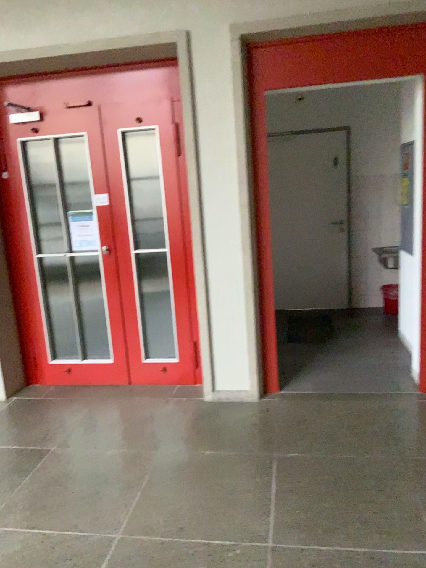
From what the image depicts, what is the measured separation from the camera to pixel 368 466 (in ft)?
8.13

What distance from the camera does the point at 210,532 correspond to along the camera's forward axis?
6.86ft

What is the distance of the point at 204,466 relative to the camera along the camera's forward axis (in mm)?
2580

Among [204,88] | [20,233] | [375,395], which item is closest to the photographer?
[204,88]

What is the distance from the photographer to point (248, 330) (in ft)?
10.9

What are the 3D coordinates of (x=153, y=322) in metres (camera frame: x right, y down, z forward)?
(-0.46, 0.35, 3.71)

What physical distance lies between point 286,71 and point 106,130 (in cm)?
132

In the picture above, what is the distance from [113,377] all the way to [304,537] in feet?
6.91

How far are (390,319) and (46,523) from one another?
3699 millimetres

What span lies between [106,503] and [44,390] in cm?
168

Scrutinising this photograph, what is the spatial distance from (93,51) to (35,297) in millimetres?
1852

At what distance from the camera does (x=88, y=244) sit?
3576 millimetres

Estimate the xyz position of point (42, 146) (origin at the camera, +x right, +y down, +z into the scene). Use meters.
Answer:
(-1.26, -0.97, 3.48)

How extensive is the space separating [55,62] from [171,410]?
97.0 inches

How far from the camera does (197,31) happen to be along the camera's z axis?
9.63ft

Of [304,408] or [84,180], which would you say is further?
[84,180]

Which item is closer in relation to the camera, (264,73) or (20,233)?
(264,73)

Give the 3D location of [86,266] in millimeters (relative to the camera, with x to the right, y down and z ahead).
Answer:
(-971, -89, 3643)

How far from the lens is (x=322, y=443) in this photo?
2727 mm

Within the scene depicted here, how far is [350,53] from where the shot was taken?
293 cm

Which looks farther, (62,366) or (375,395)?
(62,366)

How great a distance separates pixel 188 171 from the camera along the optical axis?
312cm

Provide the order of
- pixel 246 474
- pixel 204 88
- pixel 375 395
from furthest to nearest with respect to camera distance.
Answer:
pixel 375 395 > pixel 204 88 > pixel 246 474
